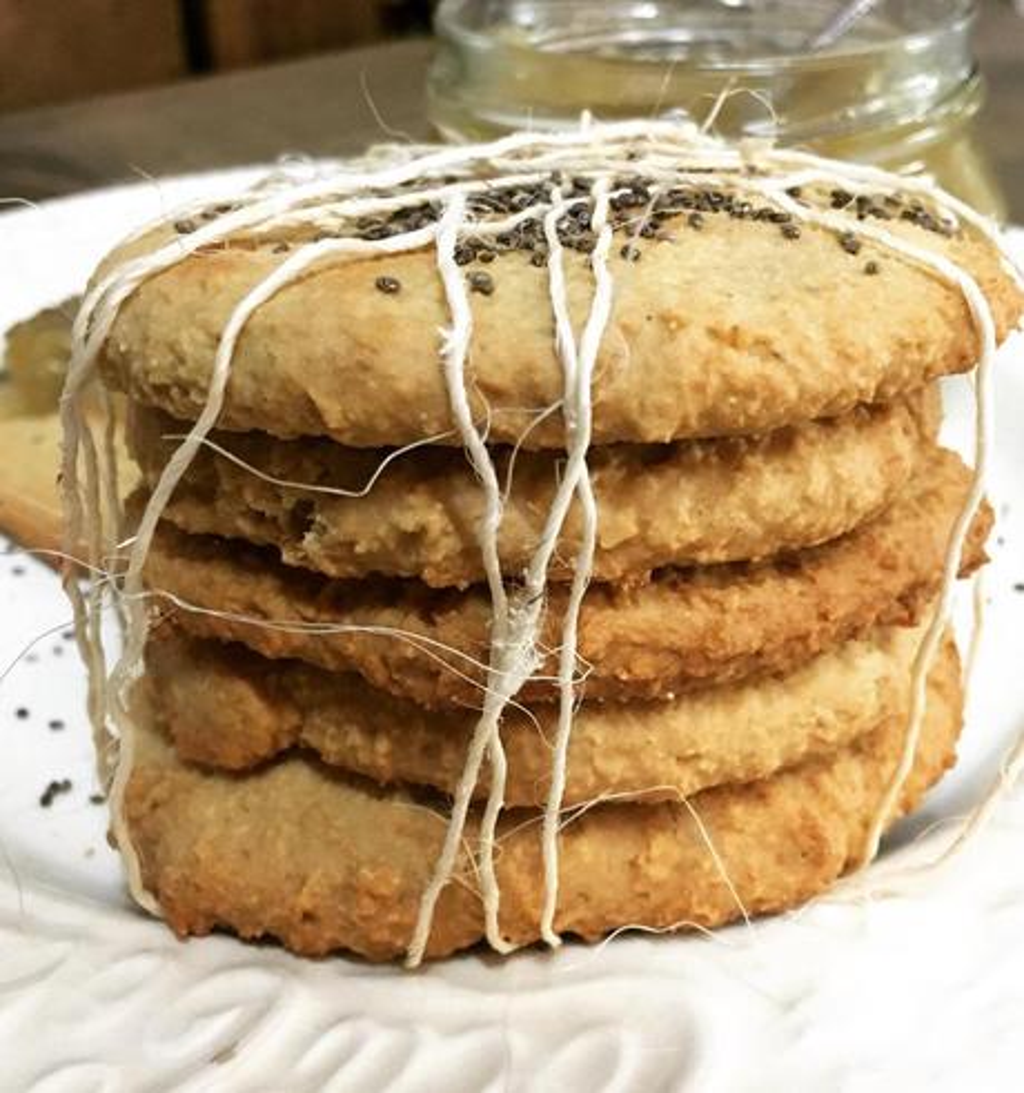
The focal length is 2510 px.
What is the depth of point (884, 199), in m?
0.22
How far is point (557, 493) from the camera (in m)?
0.19
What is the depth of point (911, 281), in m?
0.20
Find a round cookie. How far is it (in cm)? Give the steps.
Pixel: (608, 624)
Endpoints: (188, 631), (982, 557)
Apparent size = √((982 − 188)² + (631 − 557)²) = 797 px
Real size ≈ 6.3 cm
Distance = focal length × real size ÷ apparent size = 2510 × 6.3 ÷ 797 = 19.8 cm
